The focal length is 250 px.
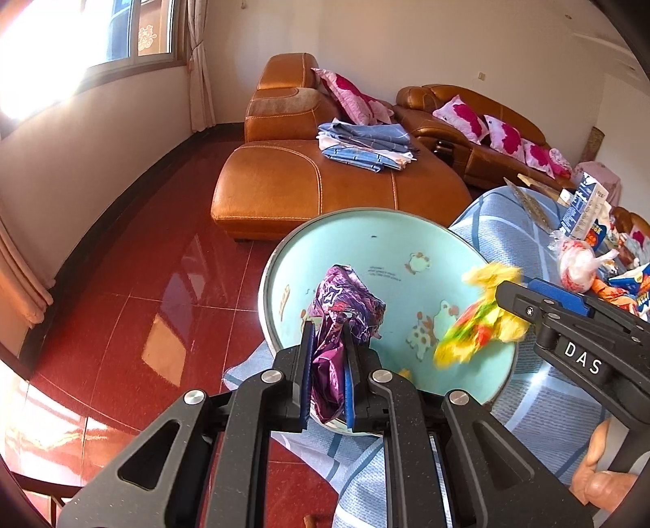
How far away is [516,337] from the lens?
13.2cm

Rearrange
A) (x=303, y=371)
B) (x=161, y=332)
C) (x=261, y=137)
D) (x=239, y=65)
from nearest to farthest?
(x=303, y=371) → (x=161, y=332) → (x=261, y=137) → (x=239, y=65)

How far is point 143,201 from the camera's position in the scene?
129.3cm

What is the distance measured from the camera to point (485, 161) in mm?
1539

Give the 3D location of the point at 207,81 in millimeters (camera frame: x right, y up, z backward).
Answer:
(-1103, 1741, -1677)

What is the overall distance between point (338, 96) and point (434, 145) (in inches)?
32.37

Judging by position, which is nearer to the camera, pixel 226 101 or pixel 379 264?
pixel 379 264

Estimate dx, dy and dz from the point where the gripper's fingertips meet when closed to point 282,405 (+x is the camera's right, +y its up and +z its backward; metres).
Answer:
(-0.013, -0.008, 0.061)

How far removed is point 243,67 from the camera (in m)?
1.774

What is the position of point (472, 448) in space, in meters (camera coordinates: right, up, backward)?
(0.036, -0.045, -0.042)

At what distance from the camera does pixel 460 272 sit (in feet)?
0.801

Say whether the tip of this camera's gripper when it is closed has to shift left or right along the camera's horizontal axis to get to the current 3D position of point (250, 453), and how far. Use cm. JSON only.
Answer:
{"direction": "left", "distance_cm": 1.7}

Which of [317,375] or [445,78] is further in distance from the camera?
[445,78]

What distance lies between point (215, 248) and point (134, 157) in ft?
3.553

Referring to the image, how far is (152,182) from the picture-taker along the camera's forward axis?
4.800 ft

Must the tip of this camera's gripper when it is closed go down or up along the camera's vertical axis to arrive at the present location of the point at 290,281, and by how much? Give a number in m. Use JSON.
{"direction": "up", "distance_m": 0.024}

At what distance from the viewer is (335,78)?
1.119 meters

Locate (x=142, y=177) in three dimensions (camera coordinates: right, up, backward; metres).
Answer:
(-1.302, 0.641, -1.355)

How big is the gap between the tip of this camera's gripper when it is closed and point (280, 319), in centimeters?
4.7

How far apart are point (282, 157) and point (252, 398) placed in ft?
2.963

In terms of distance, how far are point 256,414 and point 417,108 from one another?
2.456 m

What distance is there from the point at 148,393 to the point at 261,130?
1.124 m

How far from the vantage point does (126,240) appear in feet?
3.382

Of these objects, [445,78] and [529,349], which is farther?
[445,78]

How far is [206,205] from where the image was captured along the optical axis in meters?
1.286

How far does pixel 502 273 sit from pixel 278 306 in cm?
16.5

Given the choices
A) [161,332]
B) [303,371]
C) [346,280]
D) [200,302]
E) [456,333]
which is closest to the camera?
[303,371]
